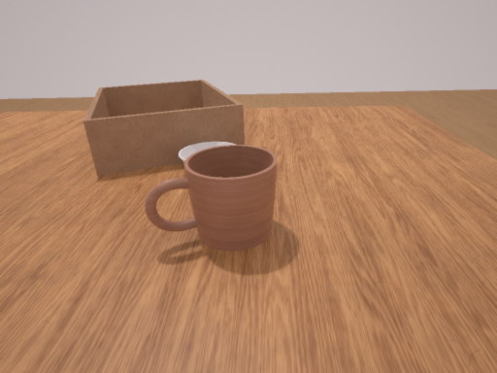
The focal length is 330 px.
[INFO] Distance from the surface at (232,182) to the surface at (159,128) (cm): 25
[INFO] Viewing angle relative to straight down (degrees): 64
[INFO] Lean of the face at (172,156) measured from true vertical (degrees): 0
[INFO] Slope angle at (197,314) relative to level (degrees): 0
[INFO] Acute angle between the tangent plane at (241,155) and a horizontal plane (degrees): 88
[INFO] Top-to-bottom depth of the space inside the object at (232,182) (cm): 7
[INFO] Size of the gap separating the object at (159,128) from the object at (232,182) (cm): 16
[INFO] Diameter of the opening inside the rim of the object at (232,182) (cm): 8
